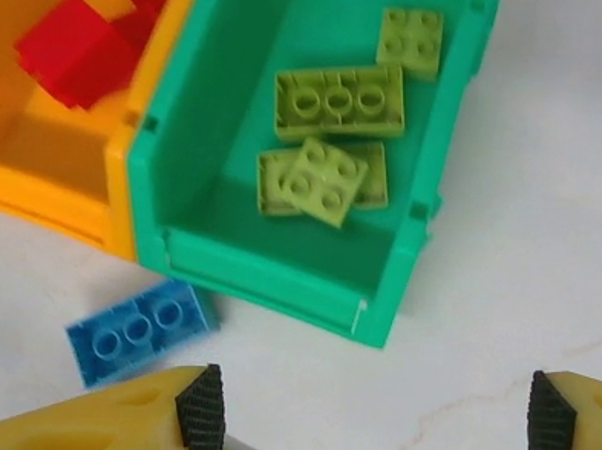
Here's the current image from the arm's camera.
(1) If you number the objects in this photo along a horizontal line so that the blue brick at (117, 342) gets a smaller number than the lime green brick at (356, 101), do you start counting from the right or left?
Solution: left
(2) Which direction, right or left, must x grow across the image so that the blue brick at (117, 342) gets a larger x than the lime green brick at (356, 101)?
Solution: left
